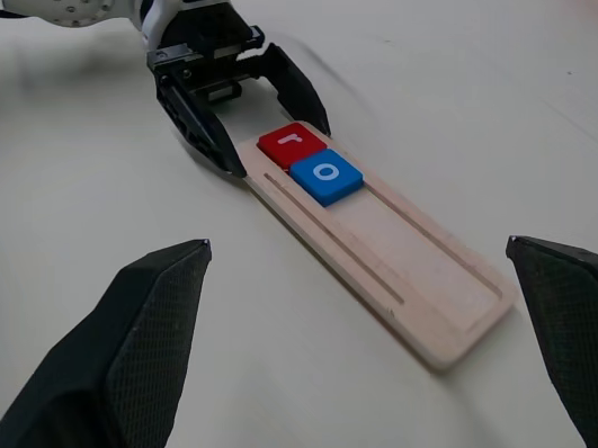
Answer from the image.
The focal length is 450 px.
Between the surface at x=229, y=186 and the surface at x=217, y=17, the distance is 0.101 metres.
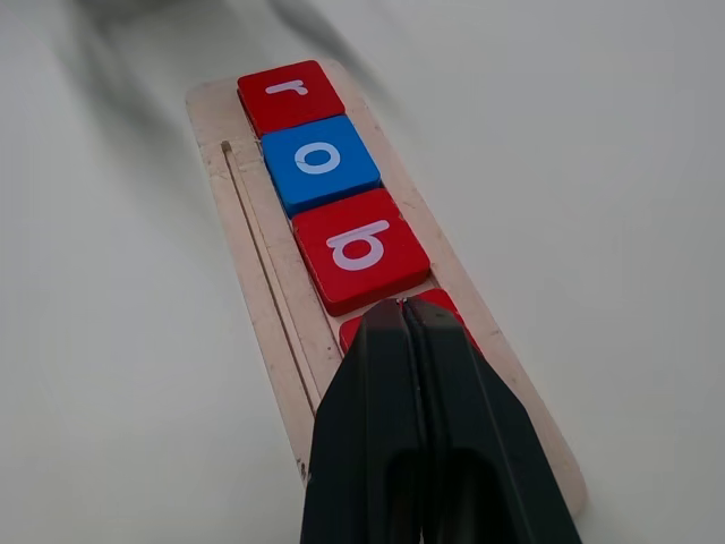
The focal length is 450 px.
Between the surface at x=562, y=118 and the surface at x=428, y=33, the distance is 0.071 metres.
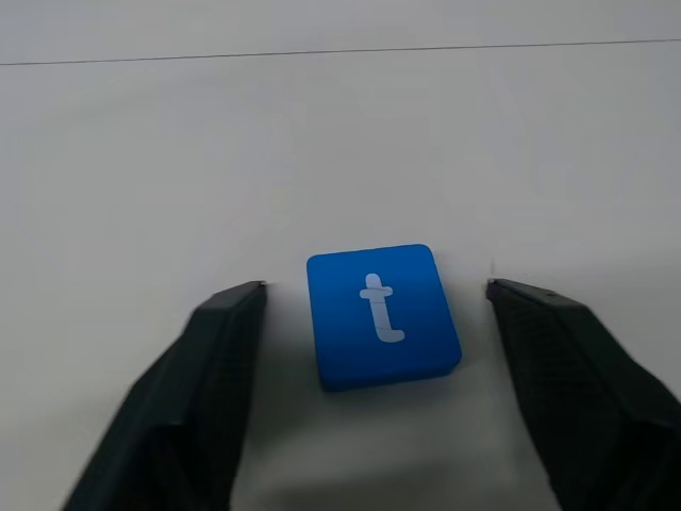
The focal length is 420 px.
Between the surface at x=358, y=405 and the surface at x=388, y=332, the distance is 0.021 metres.
